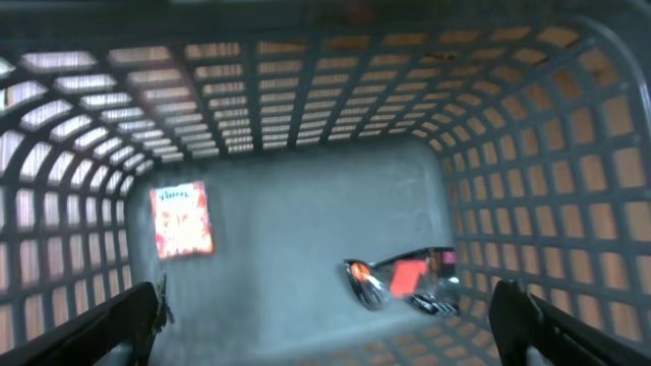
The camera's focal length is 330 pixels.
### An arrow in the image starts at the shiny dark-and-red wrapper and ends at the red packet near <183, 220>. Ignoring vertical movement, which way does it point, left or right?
left

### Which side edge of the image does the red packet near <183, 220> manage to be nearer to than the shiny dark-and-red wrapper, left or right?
left

